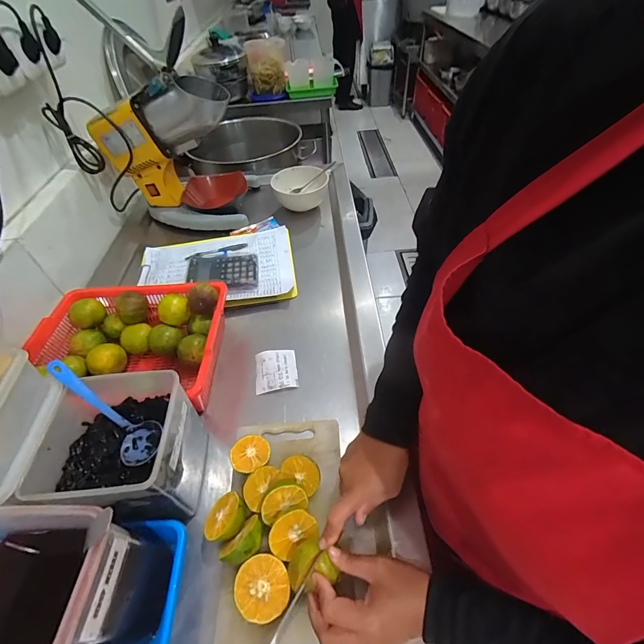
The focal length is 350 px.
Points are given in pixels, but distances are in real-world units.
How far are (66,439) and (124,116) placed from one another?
629 mm

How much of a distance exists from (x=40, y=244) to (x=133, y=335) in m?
0.25

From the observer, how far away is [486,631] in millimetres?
293

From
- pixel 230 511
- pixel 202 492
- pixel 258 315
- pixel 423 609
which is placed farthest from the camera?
pixel 258 315

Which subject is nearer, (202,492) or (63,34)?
(202,492)

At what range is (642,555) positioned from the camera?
0.14 meters

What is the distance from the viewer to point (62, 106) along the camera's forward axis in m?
0.68

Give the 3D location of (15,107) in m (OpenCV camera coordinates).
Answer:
(-0.556, -0.389, 0.634)

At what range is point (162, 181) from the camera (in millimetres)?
850

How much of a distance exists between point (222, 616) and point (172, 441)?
19.2cm

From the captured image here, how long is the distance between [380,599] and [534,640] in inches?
4.79

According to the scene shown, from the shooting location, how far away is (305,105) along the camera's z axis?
138.8 cm

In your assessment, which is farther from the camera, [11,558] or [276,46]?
[276,46]

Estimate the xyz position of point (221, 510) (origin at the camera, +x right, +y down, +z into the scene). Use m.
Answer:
(-0.119, 0.224, 0.414)

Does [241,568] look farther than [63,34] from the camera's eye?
No

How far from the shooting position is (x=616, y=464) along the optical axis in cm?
14.9

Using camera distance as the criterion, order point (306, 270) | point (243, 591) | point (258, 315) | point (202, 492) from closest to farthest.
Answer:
point (243, 591) < point (202, 492) < point (258, 315) < point (306, 270)

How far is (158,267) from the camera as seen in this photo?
0.76m

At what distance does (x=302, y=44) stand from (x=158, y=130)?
6.267ft

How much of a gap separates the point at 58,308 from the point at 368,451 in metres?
0.56

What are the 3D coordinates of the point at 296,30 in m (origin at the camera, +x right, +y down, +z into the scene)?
(-0.158, -1.805, 2.159)

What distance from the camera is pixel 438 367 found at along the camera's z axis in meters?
0.21

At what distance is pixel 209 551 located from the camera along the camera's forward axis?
425 mm
